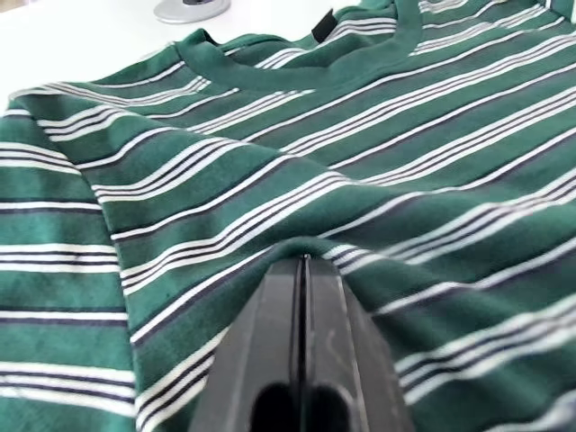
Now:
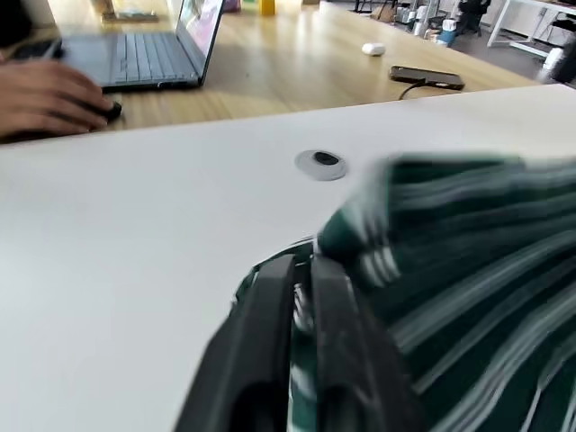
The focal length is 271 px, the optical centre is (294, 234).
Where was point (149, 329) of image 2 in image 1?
out of view
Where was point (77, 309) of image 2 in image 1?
out of view
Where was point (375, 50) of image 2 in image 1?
out of view
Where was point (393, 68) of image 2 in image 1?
out of view
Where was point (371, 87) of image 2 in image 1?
out of view
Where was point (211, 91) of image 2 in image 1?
out of view
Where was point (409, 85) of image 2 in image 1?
out of view
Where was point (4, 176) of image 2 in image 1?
out of view
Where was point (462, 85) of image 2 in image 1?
out of view
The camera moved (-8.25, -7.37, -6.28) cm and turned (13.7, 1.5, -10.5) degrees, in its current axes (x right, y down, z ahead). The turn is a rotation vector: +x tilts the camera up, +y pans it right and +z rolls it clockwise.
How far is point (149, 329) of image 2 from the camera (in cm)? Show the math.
In image 1: out of view, so can't triangulate
Depth by eye ≈ 16.4 cm
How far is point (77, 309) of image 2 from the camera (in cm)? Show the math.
In image 1: out of view, so can't triangulate
Depth by eye ≈ 16.7 cm
